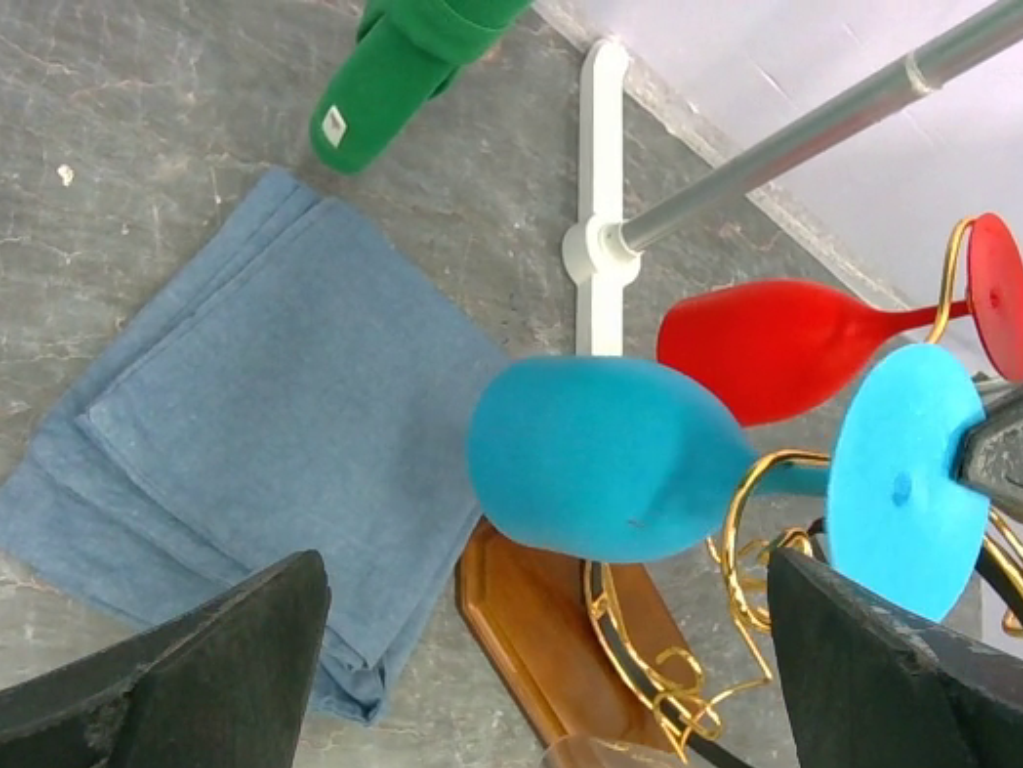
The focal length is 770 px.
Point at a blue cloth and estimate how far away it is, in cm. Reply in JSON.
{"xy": [280, 409], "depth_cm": 39.5}
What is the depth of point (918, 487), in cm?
19.5
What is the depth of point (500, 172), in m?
0.54
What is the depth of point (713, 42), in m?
0.60
